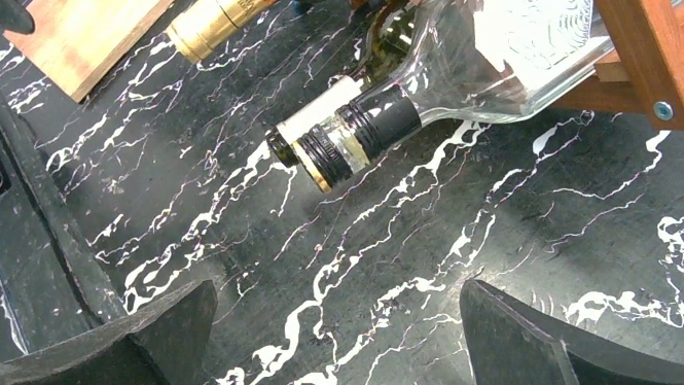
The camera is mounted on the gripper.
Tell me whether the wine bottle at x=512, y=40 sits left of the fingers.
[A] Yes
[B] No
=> B
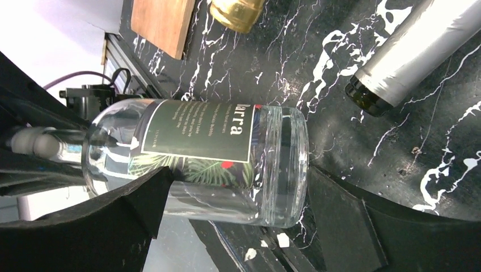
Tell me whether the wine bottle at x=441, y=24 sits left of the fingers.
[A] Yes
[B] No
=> B
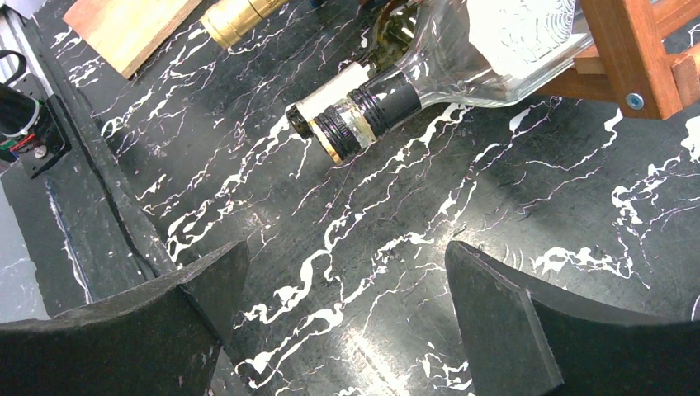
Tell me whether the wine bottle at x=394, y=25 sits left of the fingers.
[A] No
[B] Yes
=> A
